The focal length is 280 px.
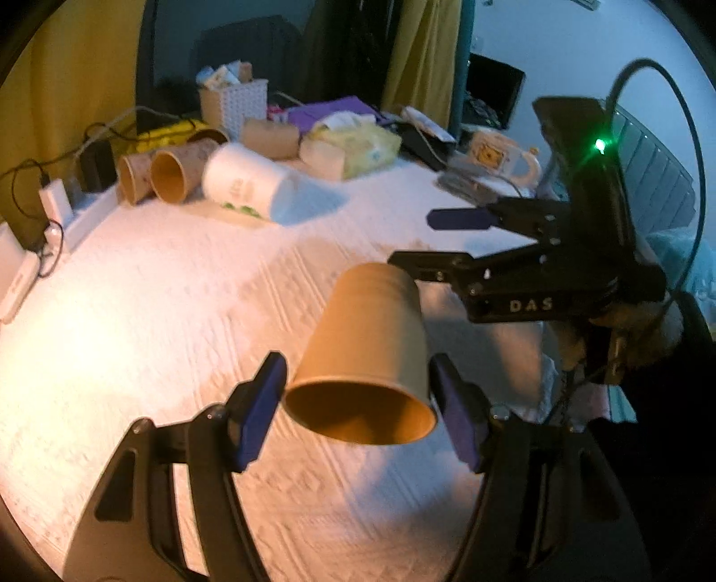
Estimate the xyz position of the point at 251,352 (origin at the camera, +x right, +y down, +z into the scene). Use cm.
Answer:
(-6.8, 4.1, 16.7)

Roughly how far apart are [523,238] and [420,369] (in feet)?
1.042

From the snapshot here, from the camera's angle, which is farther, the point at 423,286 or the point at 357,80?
the point at 357,80

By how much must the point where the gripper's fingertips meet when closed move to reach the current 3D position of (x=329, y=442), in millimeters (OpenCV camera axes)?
(-15, 51, 5)

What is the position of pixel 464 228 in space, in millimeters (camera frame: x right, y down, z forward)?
(88, -50, 207)

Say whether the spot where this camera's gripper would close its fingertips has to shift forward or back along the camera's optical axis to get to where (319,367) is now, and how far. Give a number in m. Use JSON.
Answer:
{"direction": "back", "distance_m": 0.037}

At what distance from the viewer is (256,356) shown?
0.542 feet

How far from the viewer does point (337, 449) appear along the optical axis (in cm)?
13.4

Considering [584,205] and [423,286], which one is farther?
[423,286]

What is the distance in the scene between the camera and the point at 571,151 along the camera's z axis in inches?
3.06

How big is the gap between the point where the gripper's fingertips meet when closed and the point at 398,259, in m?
0.068

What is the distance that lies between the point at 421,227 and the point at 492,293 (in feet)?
0.635

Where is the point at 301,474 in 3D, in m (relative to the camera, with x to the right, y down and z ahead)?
(-0.029, 0.099, 0.121)

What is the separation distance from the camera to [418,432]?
0.107 meters

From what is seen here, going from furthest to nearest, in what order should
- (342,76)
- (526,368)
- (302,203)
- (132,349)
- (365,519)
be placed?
(342,76)
(302,203)
(526,368)
(132,349)
(365,519)

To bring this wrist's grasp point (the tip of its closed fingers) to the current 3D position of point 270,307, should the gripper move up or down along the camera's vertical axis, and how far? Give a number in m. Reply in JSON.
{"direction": "up", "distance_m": 0.022}

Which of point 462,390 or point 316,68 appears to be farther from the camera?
point 316,68

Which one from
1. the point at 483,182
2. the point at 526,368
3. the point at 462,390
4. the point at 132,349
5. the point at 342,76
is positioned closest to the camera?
the point at 462,390

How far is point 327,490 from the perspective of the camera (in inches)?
4.59

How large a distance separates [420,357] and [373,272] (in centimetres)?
5.2

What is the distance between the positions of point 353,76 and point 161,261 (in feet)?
3.132

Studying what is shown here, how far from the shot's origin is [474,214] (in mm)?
195

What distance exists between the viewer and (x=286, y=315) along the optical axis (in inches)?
7.51

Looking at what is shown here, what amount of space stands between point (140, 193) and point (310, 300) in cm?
27.3

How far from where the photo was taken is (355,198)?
308 mm

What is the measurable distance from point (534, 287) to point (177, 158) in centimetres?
32.9

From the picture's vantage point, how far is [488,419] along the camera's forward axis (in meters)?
0.071
